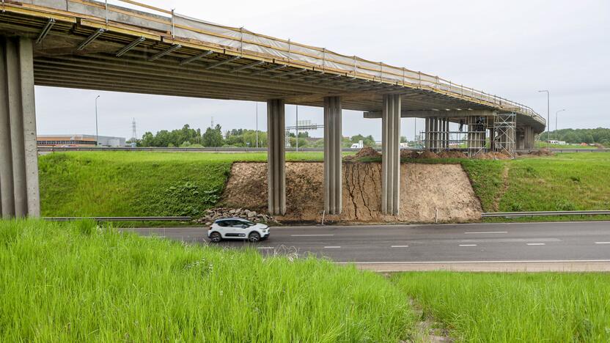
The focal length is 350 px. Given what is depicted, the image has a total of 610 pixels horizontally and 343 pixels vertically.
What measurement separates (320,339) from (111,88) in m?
24.8

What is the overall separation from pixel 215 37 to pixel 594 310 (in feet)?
52.7

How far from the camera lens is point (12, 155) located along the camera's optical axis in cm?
1287

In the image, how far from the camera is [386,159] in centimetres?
2873

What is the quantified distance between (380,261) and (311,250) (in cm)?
395

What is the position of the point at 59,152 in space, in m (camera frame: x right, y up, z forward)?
(-27.85, 2.12, 39.28)

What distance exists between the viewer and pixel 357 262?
16328 millimetres

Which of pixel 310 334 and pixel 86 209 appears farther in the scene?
pixel 86 209

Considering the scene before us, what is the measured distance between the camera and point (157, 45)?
14445mm

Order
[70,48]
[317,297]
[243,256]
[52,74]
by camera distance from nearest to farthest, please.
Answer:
[317,297] → [243,256] → [70,48] → [52,74]

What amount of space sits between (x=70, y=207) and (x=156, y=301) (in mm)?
31366

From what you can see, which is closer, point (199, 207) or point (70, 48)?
point (70, 48)

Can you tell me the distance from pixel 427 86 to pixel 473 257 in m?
15.4

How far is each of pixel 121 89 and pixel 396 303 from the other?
24.3 metres

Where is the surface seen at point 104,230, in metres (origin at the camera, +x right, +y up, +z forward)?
(-4.79, -1.41, 8.26)

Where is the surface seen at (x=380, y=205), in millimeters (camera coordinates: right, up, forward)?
(6429, -2917, 29594)

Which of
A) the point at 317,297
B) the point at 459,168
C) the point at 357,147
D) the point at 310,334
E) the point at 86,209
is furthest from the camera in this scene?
the point at 357,147

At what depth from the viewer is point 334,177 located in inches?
1109

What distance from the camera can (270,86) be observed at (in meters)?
24.1

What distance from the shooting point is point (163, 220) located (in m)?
27.5

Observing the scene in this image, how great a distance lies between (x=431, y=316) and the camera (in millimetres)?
6141

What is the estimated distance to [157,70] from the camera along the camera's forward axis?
61.4 ft

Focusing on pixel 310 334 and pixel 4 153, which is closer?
pixel 310 334
